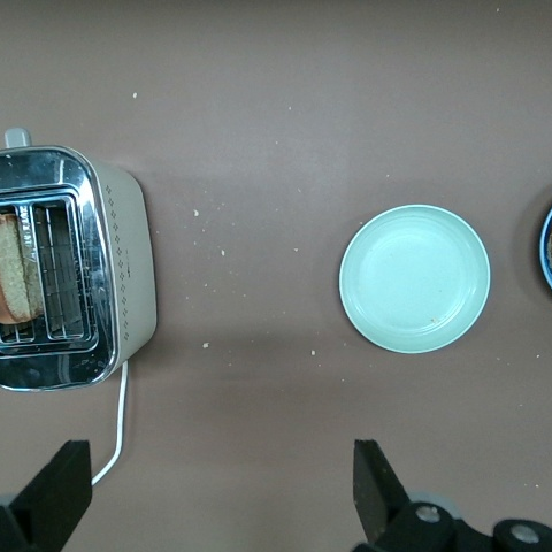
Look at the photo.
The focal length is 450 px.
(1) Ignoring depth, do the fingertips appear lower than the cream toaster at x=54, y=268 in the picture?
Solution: Yes.
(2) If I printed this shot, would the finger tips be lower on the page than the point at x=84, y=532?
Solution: No.
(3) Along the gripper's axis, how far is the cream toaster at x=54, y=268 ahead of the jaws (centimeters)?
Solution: Looks like 31.3 centimeters.
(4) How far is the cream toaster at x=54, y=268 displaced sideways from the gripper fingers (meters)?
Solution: 0.200 meters to the left, roughly.
